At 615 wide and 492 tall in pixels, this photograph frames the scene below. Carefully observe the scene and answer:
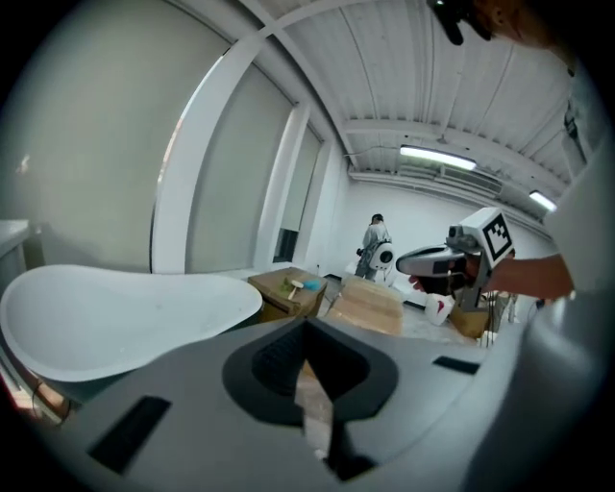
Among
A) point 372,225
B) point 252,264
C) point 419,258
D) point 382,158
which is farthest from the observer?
point 382,158

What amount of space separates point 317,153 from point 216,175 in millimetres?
1662

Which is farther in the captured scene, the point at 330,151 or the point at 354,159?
the point at 354,159

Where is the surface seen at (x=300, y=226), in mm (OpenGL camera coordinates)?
(-103, 305, -2183)

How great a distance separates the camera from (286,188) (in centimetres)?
144.6

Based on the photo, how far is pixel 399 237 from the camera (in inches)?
105.46

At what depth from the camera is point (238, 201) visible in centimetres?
122.2

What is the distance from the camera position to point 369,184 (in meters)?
2.952

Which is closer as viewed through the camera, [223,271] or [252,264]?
[223,271]

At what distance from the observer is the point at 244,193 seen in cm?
125.0

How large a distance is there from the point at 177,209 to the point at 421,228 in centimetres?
358.5

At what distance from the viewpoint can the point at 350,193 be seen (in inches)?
123.52

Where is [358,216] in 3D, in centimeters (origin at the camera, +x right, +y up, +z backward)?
(114.6, 65.5, -305.8)

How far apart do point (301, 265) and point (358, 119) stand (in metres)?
2.338

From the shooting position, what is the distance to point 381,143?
2.002 metres

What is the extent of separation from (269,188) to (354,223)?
2.183 meters

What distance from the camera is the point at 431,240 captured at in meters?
2.368

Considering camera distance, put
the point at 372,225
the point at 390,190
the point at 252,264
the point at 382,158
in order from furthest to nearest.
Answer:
the point at 390,190, the point at 382,158, the point at 372,225, the point at 252,264

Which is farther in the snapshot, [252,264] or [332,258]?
[332,258]

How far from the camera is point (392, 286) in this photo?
231.5cm

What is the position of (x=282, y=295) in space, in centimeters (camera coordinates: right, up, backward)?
(-16.6, -32.8, -92.5)

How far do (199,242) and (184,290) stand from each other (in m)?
0.409

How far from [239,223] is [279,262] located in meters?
0.873
